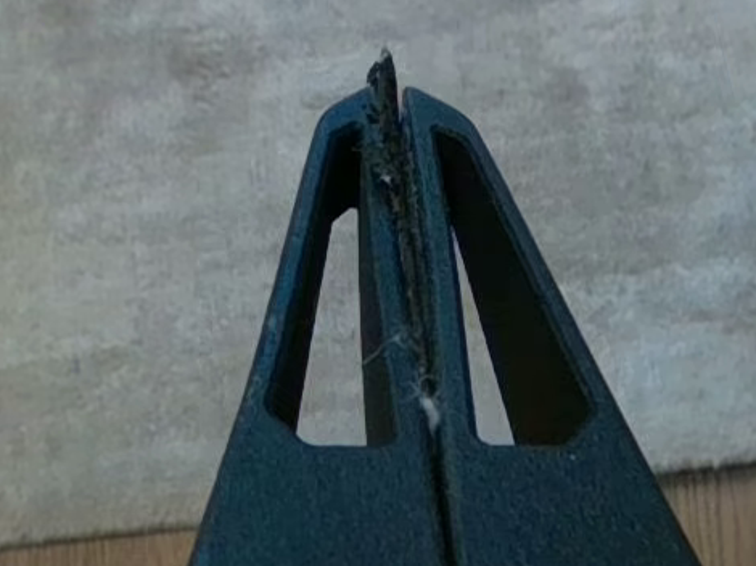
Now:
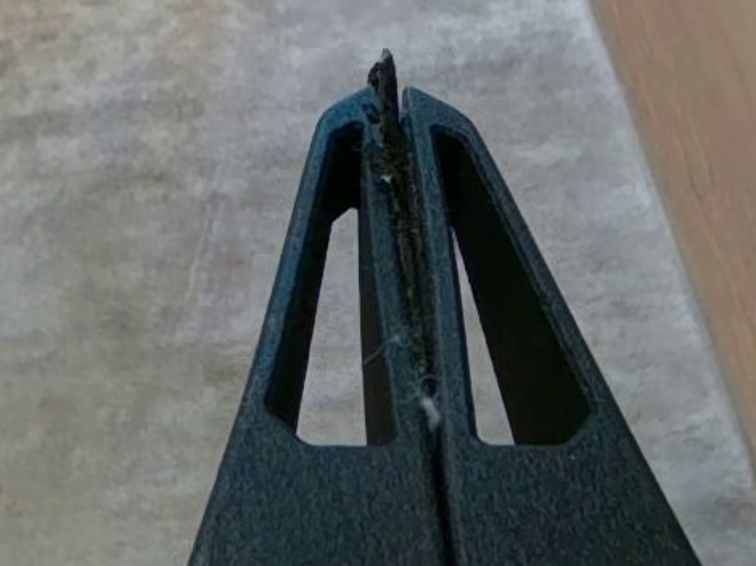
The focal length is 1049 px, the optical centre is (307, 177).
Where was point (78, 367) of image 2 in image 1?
[13, 61]
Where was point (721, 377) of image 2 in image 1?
out of view
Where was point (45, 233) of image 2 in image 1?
out of view
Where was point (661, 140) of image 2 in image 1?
out of view
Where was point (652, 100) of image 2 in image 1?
out of view
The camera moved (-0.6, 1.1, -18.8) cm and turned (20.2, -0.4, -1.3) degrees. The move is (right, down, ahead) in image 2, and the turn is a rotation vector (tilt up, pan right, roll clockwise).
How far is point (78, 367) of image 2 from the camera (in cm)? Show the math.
Match in image 1: (13, 61)
Lens distortion: small
With the camera's turn undone = (13, 61) rotated by (-20.2, 0.4, 1.3) degrees = (13, 429)
Shift in x = 13 - 78 = -65 px
Pixels from centre = 13 - 307 = -294 px
Depth = (focal length * move right - pixels from centre * move ahead) / shift = (1049 * (-0.6) - (-294) * (-18.8)) / (-65) = (-629.4 - 5527.2) / (-65) = -6156.6 / (-65) = 94.7 cm
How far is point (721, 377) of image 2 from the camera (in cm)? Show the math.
Match in image 1: out of view, so can't triangulate
Depth by eye ~ 91.3 cm
